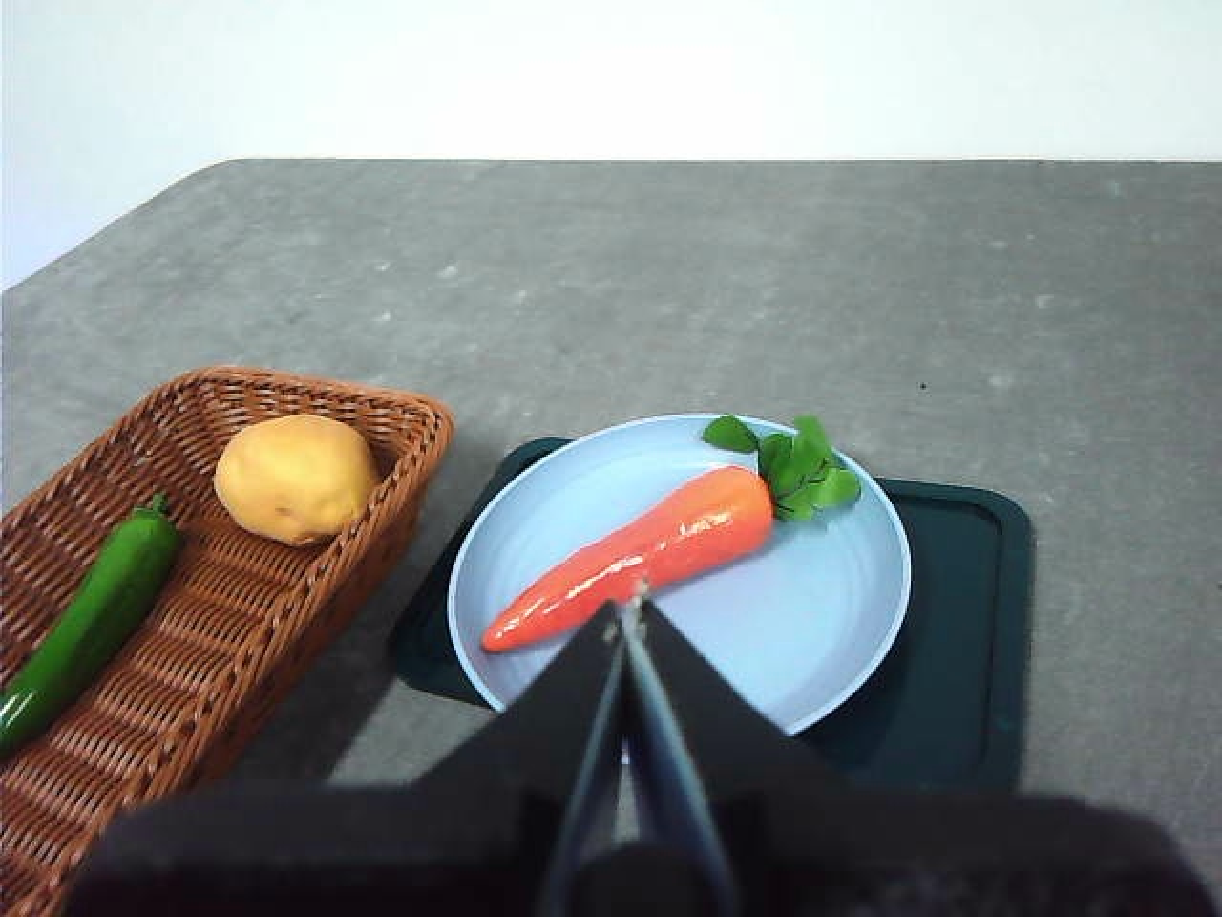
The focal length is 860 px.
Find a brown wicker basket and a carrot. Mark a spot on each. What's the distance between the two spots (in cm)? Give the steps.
Brown wicker basket: at (125, 721), depth ≈ 38.3 cm
Carrot: at (715, 520), depth ≈ 37.1 cm
Gap in the image plane ≈ 27.5 cm
Depth gap = 38.3 - 37.1 = 1.2 cm
Distance = √(gap in the image plane² + depth gap²) = √(27.5² + 1.2²) = 27.5 cm
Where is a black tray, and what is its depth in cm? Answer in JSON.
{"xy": [936, 721], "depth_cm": 32.6}
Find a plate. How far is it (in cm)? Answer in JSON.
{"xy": [795, 621], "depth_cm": 36.4}
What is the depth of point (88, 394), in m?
0.62
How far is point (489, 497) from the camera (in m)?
0.46
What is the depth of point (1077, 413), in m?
0.44
